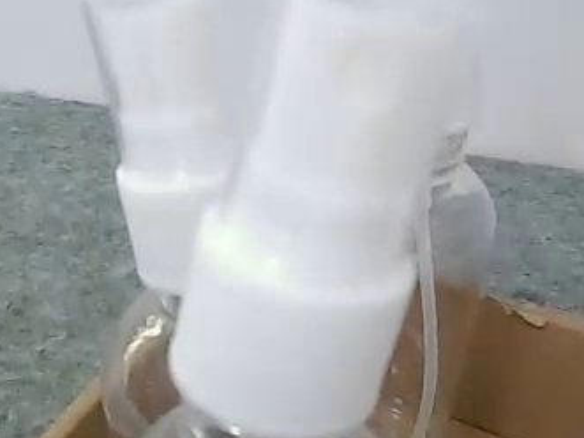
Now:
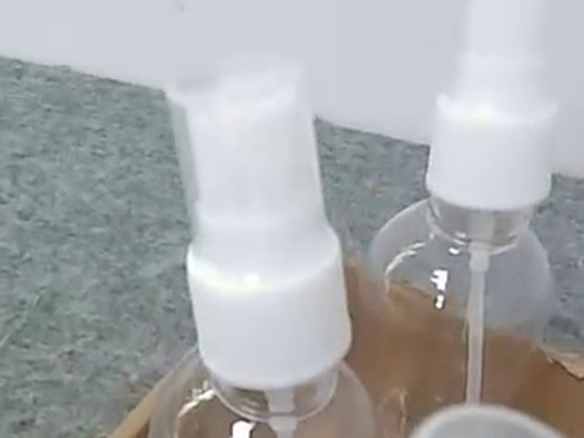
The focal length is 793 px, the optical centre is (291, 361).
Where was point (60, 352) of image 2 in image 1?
[32, 351]
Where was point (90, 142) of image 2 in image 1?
[57, 158]
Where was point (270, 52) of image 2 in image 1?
[229, 62]
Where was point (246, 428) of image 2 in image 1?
moved
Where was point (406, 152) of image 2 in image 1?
hidden
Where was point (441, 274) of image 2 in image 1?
moved
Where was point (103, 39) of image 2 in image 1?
[66, 63]
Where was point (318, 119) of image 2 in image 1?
hidden
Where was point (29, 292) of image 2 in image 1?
out of view
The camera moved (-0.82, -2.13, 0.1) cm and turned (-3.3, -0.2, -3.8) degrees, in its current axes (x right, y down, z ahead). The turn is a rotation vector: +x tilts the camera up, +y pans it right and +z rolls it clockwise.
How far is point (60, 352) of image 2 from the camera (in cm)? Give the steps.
Match in image 1: (32, 351)
Lens distortion: small
Corrected for the turn = (32, 351) rotated by (3.3, 0.2, 3.8) degrees = (37, 288)
Disparity in y = 288 - 352 = -64 px
Pixels from centre = 288 - 361 = -73 px
Depth = (focal length × move down - pixels from centre × move ahead) / disparity = (793 × (-2.13) - (-73) × 0.1) / (-64) = (-1689.09 - (-7.3)) / (-64) = -1681.79 / (-64) = 26.3 cm
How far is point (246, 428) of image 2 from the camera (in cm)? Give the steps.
Match in image 1: it moved, so can't triangulate
Depth by eye ≈ 13.3 cm
